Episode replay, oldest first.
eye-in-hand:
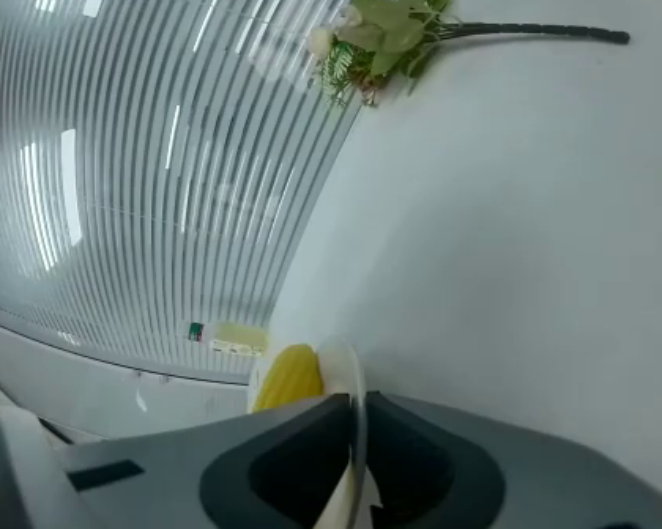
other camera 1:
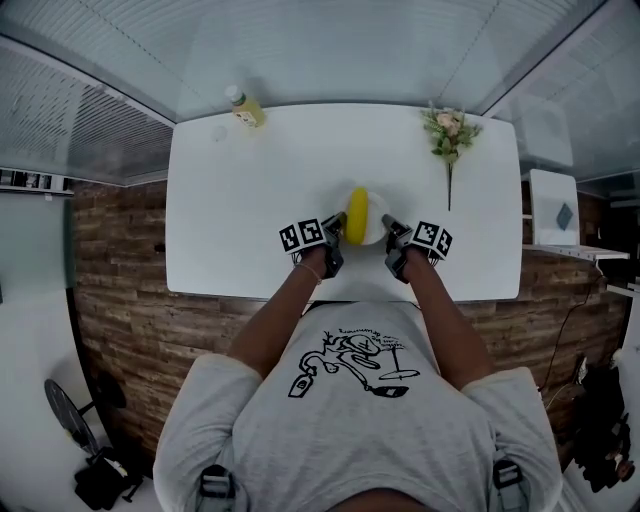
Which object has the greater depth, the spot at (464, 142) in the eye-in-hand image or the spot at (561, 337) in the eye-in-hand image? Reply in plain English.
The more distant is the spot at (464, 142) in the eye-in-hand image.

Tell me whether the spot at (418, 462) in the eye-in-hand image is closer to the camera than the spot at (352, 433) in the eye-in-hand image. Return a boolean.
True

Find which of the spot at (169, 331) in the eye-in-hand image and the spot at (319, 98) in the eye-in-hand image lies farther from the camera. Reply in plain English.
The spot at (169, 331) in the eye-in-hand image is further away.

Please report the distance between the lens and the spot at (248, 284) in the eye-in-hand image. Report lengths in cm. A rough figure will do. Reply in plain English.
About 54 cm.

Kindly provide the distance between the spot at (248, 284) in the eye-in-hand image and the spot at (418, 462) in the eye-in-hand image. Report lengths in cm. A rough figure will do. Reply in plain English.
Somewhere around 52 cm.

